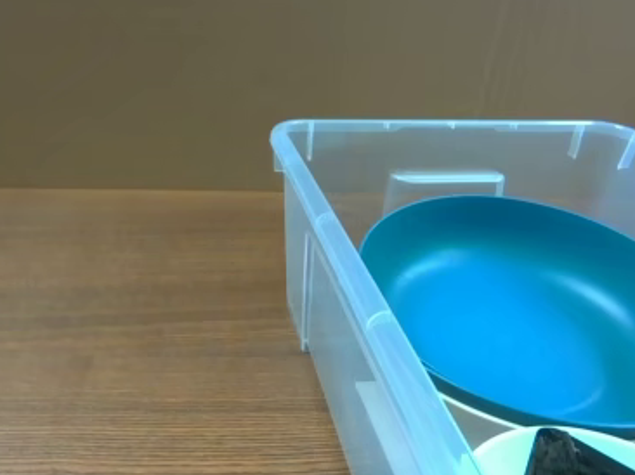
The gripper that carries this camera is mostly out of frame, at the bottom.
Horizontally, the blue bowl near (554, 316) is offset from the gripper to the right.
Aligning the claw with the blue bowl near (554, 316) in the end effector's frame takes 199mm to the right and 131mm down.
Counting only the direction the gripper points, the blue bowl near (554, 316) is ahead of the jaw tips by 252mm.
